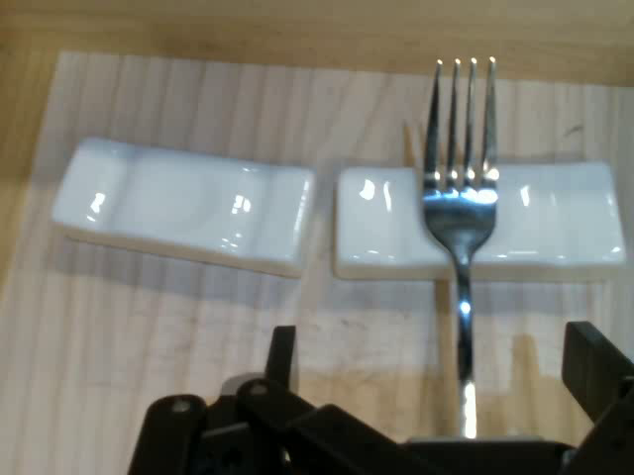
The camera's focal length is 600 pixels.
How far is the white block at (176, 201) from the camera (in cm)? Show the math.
True span: about 10.4 cm
Edge pixels: (62, 182), (308, 224)
Apparent span = sqrt((308 - 62)^2 + (224 - 182)^2) = 250 px
Depth = focal length * true span / apparent span = 600 * 10.4 / 250 = 25.0 cm
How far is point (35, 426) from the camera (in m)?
0.249
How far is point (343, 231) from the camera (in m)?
0.234
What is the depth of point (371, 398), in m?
0.234
